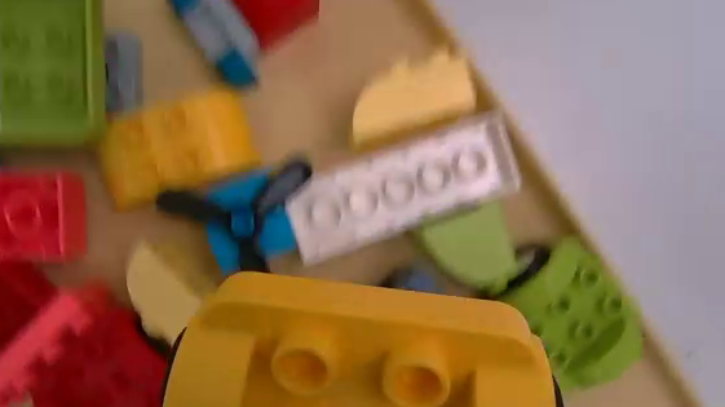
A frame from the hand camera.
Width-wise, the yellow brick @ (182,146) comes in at 3 centimeters.
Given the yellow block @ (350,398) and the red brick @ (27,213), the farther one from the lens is the red brick.
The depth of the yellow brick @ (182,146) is 19 centimeters.
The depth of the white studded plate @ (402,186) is 21 centimeters.
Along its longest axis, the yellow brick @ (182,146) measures 6 centimeters.
